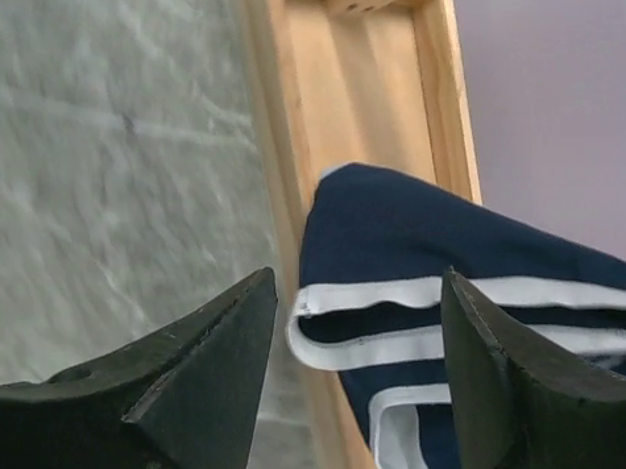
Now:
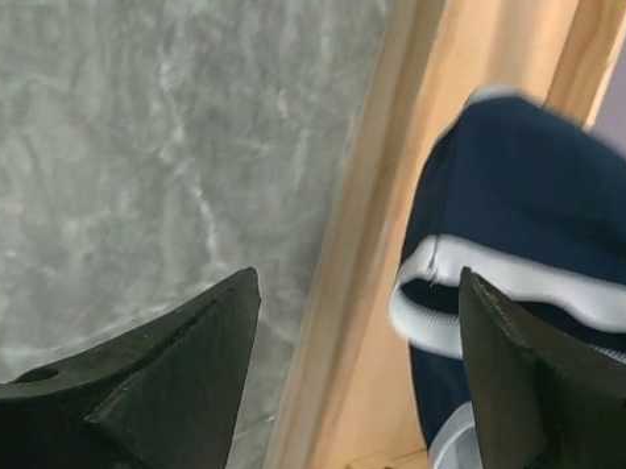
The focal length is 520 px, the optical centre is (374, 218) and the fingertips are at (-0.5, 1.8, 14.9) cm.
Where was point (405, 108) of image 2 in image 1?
[298, 214]
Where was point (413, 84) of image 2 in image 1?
[295, 193]
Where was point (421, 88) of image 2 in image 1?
[300, 194]
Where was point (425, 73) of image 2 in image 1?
[298, 183]
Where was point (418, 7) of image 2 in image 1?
[275, 138]
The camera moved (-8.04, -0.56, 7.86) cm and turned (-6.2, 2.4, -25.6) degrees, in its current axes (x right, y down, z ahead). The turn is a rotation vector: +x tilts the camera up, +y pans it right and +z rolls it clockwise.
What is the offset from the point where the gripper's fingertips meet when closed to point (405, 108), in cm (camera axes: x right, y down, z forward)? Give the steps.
Same point in image 1: (298, 214)
Lens distortion: small
Without the rotation = (298, 214) rotated by (6.2, -2.4, 25.6) degrees = (297, 121)
Shift in x = 297 - 405 = -108 px
Pixels from centre = 297 - 374 = -77 px
Depth = (focal length * move right - pixels from centre * move ahead) / shift = (520 * (-8.04) - (-77) * 7.86) / (-108) = (-4180.8 - (-605.22)) / (-108) = -3575.58 / (-108) = 33.1 cm
Right of the camera = (x - centre x) * depth / focal length = (405 - 374) * 33.1 / 520 = 2.0 cm
Down from the camera = (y - centre y) * depth / focal length = (108 - 218) * 33.1 / 520 = -7.0 cm
Offset = (right, down, depth) - fingertips = (2.0, -7.0, 33.1) - (-0.5, 1.8, 14.9) = (2.5, -8.8, 18.2) cm
Is that point where the fingertips would close? no
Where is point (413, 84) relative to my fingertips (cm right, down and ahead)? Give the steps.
Same point in image 1: (295, 193)
Lens distortion: small
Without the rotation = (295, 193) rotated by (6.2, -2.4, 25.6) degrees = (304, 100)
Shift in x = 304 - 413 = -109 px
Pixels from centre = 304 - 374 = -70 px
Depth = (focal length * move right - pixels from centre * move ahead) / shift = (520 * (-8.04) - (-70) * 7.86) / (-109) = (-4180.8 - (-550.2)) / (-109) = -3630.6 / (-109) = 33.3 cm
Right of the camera = (x - centre x) * depth / focal length = (413 - 374) * 33.3 / 520 = 2.5 cm
Down from the camera = (y - centre y) * depth / focal length = (84 - 218) * 33.3 / 520 = -8.6 cm
Offset = (right, down, depth) - fingertips = (2.5, -8.6, 33.3) - (-0.5, 1.8, 14.9) = (3.0, -10.4, 18.4) cm
Is that point where the fingertips would close? no
